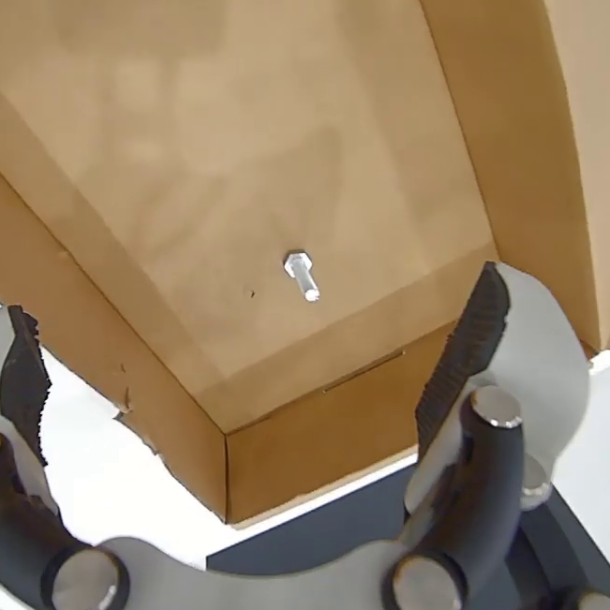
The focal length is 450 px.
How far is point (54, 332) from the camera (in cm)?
19.0
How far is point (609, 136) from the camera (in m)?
0.173
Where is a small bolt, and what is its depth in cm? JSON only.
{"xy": [299, 275], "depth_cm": 23.9}
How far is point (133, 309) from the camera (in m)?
0.249
